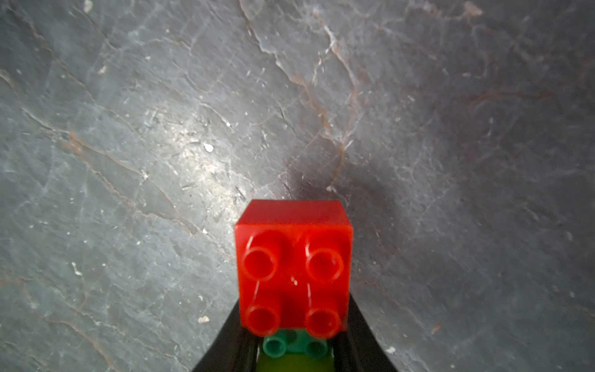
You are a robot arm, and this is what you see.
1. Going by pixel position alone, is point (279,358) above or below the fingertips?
below
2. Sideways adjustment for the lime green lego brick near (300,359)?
right by 2mm
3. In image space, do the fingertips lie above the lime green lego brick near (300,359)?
yes
